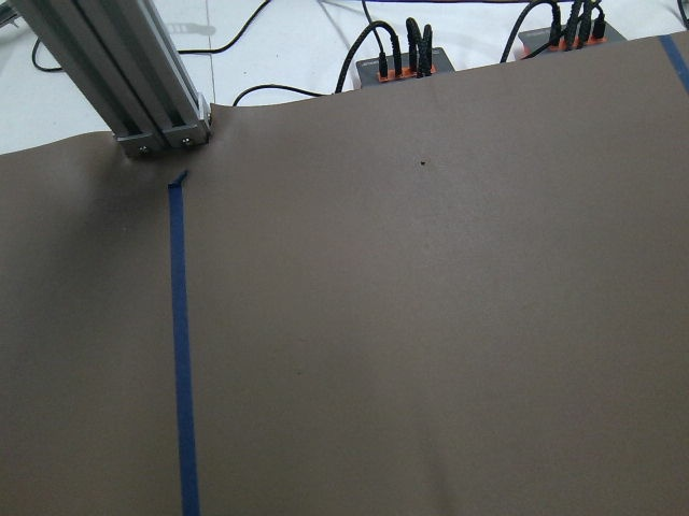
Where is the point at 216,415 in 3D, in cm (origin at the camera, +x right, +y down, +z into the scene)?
(-8.0, 9.9, 30.8)

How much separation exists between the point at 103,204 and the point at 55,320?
0.09m

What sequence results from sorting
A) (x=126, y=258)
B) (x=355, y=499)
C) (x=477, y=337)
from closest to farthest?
(x=355, y=499) → (x=477, y=337) → (x=126, y=258)

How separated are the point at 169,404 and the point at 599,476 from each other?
0.848 feet

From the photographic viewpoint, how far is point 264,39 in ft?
1.88

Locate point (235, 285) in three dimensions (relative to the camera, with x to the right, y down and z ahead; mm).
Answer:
(-76, 20, 342)

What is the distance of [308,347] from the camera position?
321mm

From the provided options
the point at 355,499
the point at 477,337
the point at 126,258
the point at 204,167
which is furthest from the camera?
the point at 204,167

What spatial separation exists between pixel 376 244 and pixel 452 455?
0.469 feet

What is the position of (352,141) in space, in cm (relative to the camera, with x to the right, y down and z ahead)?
(0.5, -8.9, 38.2)

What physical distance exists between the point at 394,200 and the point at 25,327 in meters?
0.27

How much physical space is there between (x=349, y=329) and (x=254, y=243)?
0.09m

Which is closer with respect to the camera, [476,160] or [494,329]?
[494,329]

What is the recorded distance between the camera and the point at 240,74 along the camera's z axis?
55.6 centimetres

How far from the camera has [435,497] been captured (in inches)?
11.14

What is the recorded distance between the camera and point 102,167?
1.267ft

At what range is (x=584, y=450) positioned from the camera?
0.29 meters

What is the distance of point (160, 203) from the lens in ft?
1.22

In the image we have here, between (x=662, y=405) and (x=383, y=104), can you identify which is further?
(x=383, y=104)

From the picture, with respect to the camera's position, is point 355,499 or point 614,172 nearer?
point 355,499

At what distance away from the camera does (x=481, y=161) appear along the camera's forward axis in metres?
0.37

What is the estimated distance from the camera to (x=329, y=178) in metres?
0.37

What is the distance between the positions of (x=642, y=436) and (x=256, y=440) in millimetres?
227
